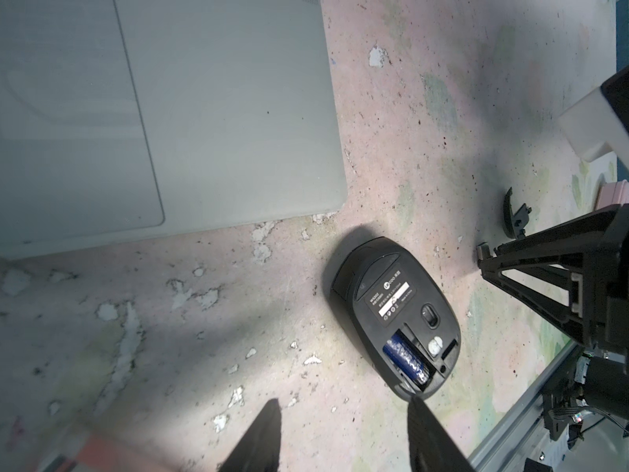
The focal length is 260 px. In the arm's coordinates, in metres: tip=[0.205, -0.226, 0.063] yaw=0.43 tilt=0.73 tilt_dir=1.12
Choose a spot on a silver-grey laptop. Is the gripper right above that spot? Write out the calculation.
Silver-grey laptop: at (196, 143)
Going straight down, the gripper lands at: (289, 355)
Gap right in the picture ≈ -0.041 m
Gap up in the picture ≈ 0.090 m
Picture right, in the arm's axes = (cos(yaw), sin(yaw)) = (cos(0.43), sin(0.43)) = (0.909, 0.417)
Picture up, in the arm's axes = (-sin(yaw), cos(yaw)) = (-0.417, 0.909)
Move = gap right × picture right + gap up × picture up = -0.041 × (0.909, 0.417) + 0.090 × (-0.417, 0.909) = (-0.075, 0.065) m
Goal = tip + move = (0.205, -0.226) + (-0.075, 0.065) = (0.130, -0.161) m
Length of the move = √((-0.075)² + 0.065²) = 0.099 m
Lined up (within 0.02 m)? 0.099 ≥ 0.02, so no
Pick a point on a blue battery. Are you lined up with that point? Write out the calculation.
Blue battery: at (405, 359)
Going straight down, the gripper lands at: (289, 355)
Gap right in the picture ≈ 0.055 m
Gap up in the picture ≈ -0.005 m
Picture right, in the arm's axes = (cos(yaw), sin(yaw)) = (cos(0.43), sin(0.43)) = (0.909, 0.417)
Picture up, in the arm's axes = (-sin(yaw), cos(yaw)) = (-0.417, 0.909)
Move = gap right × picture right + gap up × picture up = 0.055 × (0.909, 0.417) + (-0.005) × (-0.417, 0.909) = (0.052, 0.018) m
Goal = tip + move = (0.205, -0.226) + (0.052, 0.018) = (0.257, -0.208) m
Length of the move = √(0.052² + 0.018²) = 0.055 m
Lined up (within 0.02 m)? 0.055 ≥ 0.02, so no
